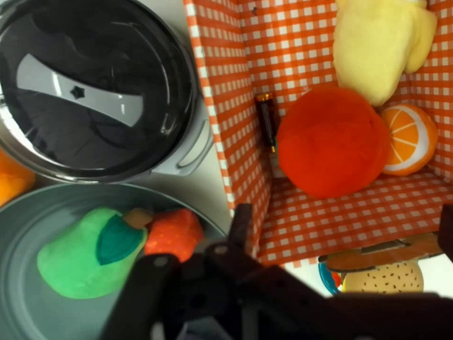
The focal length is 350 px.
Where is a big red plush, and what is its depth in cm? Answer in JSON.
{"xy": [331, 142], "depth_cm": 22.7}
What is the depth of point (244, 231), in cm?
13.0
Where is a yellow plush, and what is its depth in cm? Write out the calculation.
Location: (375, 47)
Endpoints: (332, 53), (428, 53)
Size in the image = 428 - 332 = 96 px
Real size ~ 6.8 cm
Depth = focal length * real size / size in the image = 350 * 6.8 / 96 = 24.8 cm
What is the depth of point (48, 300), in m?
0.325
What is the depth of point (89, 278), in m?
0.254
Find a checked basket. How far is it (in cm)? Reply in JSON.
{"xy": [300, 231], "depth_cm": 25.2}
